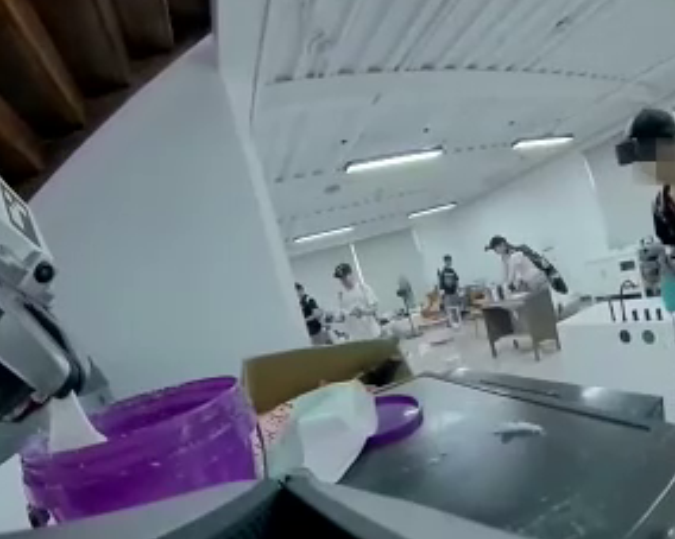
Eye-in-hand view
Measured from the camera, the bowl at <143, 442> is 16cm away.
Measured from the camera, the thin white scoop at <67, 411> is 16cm away.
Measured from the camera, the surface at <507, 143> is 454cm away.
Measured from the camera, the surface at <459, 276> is 447cm away.
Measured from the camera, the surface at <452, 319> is 439cm away.
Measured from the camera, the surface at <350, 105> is 279cm away.
